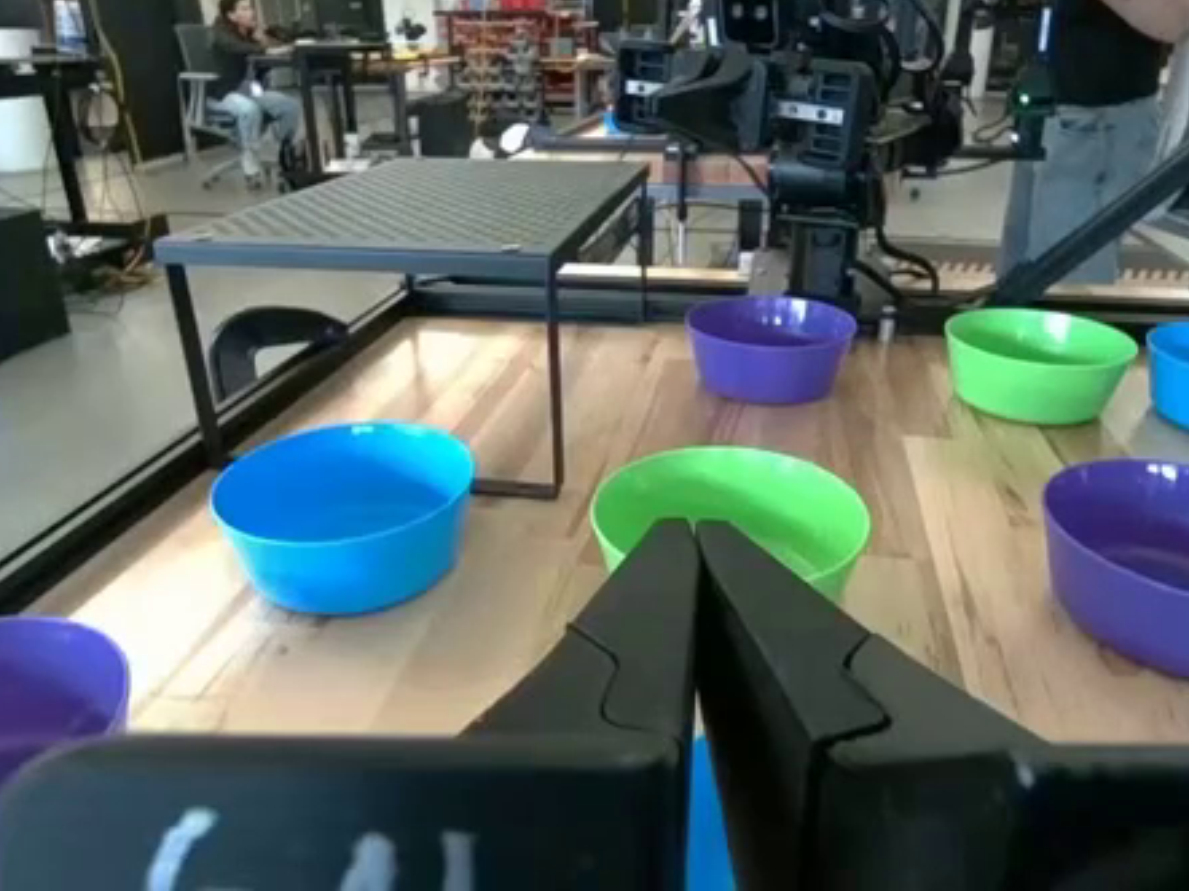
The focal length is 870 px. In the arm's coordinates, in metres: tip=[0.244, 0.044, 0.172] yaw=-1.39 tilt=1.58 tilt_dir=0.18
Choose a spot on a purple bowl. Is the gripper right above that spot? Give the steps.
Purple bowl: pixel (1152, 594)
Going straight down, the gripper lands: below the image
Offset right in the image: about 0.186 m
Offset up in the image: about 0.189 m
Image right, in the arm's axes = (cos(yaw), sin(yaw)) = (cos(-1.39), sin(-1.39)) = (0.180, -0.984)
Image up, in the arm's axes = (-sin(yaw), cos(yaw)) = (0.984, 0.180)
Move = offset right * image right + offset up * image up = 0.186 * (0.180, -0.984) + 0.189 * (0.984, 0.180) = (0.219, -0.149) m
Goal = tip + move = (0.244, 0.044) + (0.219, -0.149) = (0.463, -0.105) m
Length of the move = sqrt(0.219^2 + (-0.149)^2) = 0.265 m
Lined up (within 0.02 m)? 0.265 >= 0.02, so no
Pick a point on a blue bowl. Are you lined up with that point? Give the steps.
Blue bowl: pixel (342, 500)
Going straight down, the gripper lands: below the image
Offset right in the image: about -0.162 m
Offset up in the image: about 0.315 m
Image right, in the arm's axes = (cos(yaw), sin(yaw)) = (cos(-1.39), sin(-1.39)) = (0.180, -0.984)
Image up, in the arm's axes = (-sin(yaw), cos(yaw)) = (0.984, 0.180)
Move = offset right * image right + offset up * image up = -0.162 * (0.180, -0.984) + 0.315 * (0.984, 0.180) = (0.281, 0.216) m
Goal = tip + move = (0.244, 0.044) + (0.281, 0.216) = (0.525, 0.260) m
Length of the move = sqrt(0.281^2 + 0.216^2) = 0.354 m
Lined up (within 0.02 m)? 0.354 >= 0.02, so no
